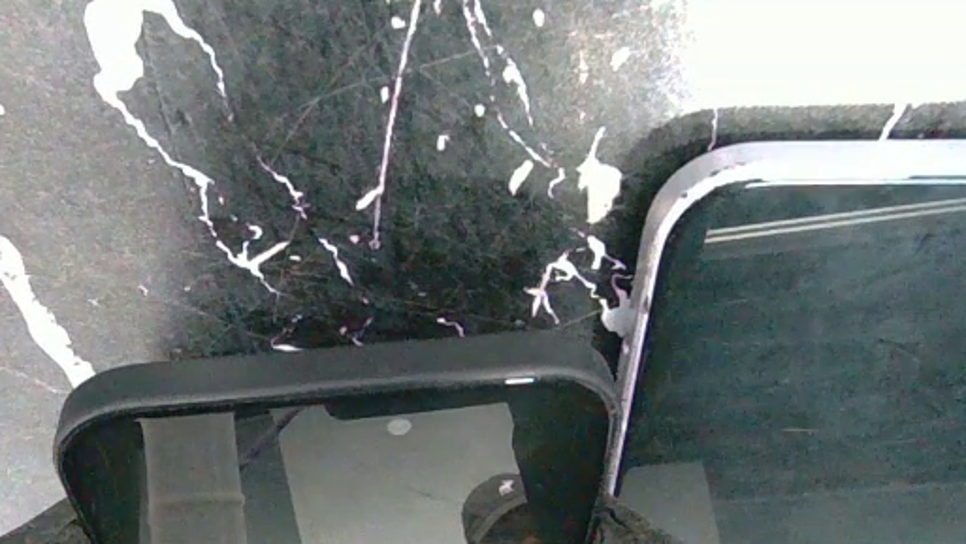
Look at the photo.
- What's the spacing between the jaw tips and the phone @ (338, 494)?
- 3.8 cm
